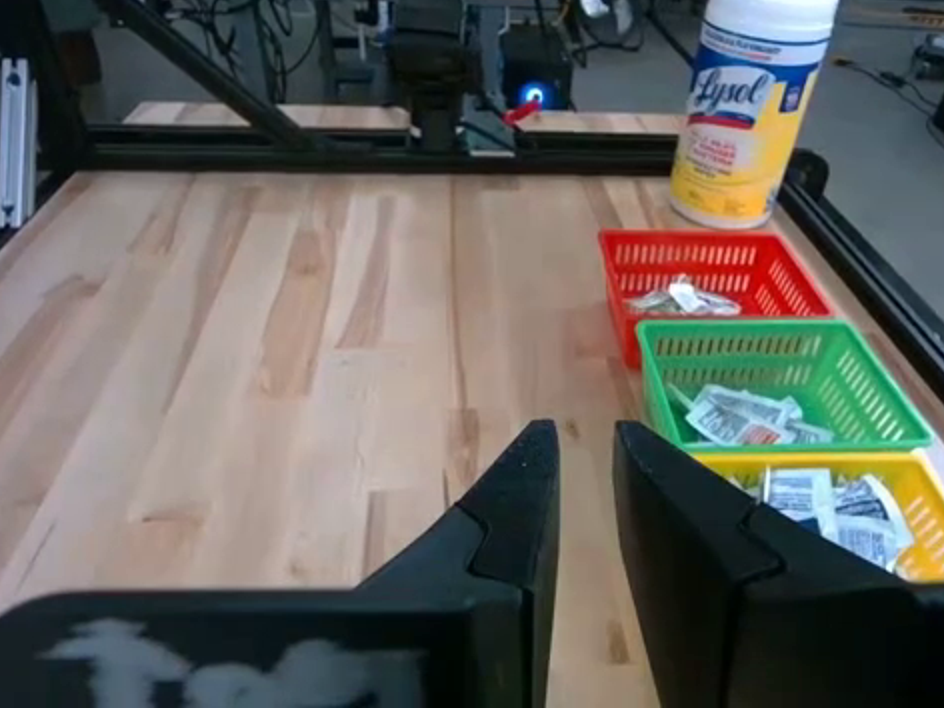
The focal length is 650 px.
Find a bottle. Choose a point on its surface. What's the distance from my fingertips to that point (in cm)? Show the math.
Where the fingertips would meet: pixel (604, 460), depth ≈ 10.9 cm
Bottle: pixel (767, 25), depth ≈ 52.7 cm
Ahead = object depth - fingertip depth = 52.7 - 10.9 = 41.8 cm
Right of the fingertips ≈ 17.4 cm
Down from the fingertips ≈ -28.3 cm
Straight-line distance = √(ahead² + right² + down²) = √(41.8² + 17.4² + (-28.3)²) = 53.4 cm
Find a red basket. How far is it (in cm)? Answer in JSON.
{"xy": [739, 265], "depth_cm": 54.1}
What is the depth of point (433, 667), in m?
0.036
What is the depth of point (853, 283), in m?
0.581
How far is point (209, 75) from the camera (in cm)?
59.6
